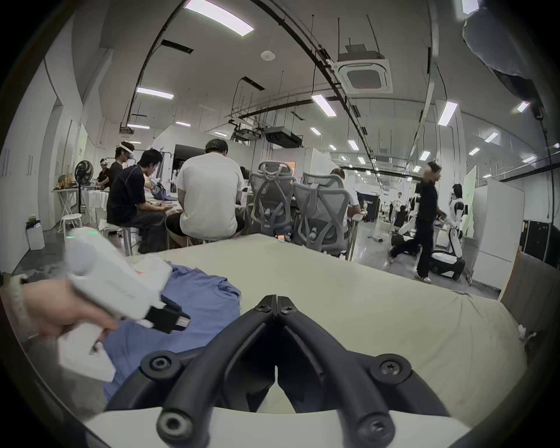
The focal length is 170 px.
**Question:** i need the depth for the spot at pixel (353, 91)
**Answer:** Depth: 247.1 cm.

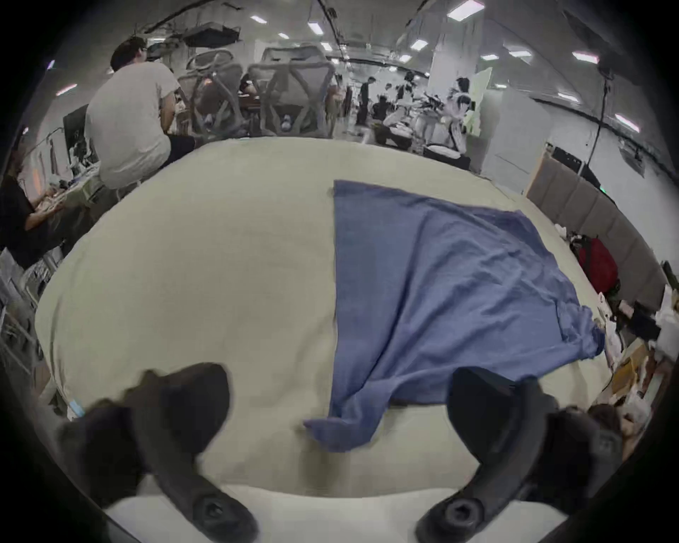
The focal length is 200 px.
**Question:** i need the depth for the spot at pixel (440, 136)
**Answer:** Depth: 272.6 cm.

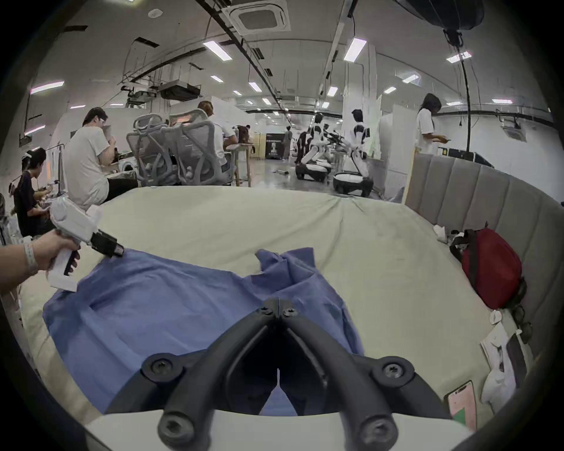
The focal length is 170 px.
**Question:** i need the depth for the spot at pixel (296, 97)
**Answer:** Depth: 615.6 cm.

